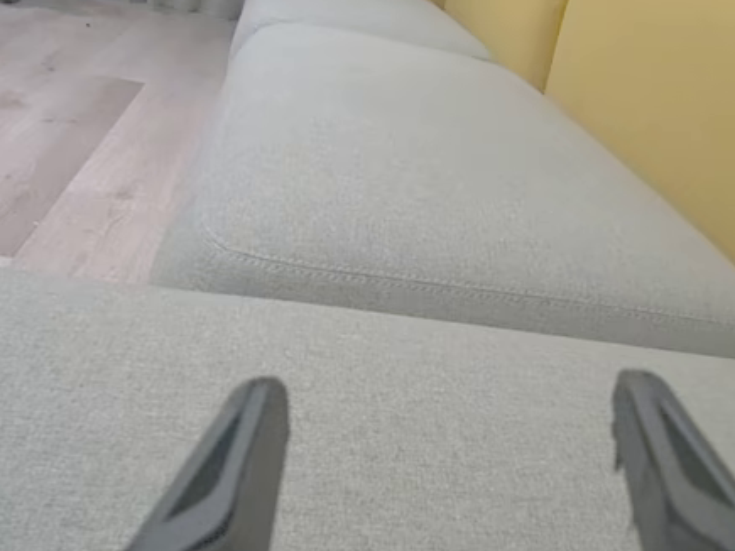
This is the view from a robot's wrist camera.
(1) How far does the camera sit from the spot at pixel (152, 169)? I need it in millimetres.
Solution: 1797 millimetres.
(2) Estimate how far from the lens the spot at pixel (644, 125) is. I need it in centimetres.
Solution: 118.7 centimetres.
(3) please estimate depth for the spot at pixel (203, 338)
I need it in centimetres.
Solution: 43.1 centimetres.
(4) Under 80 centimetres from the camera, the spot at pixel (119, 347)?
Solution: Yes.
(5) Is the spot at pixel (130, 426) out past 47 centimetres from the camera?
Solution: No.
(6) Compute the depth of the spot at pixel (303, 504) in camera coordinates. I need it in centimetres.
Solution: 31.4 centimetres.
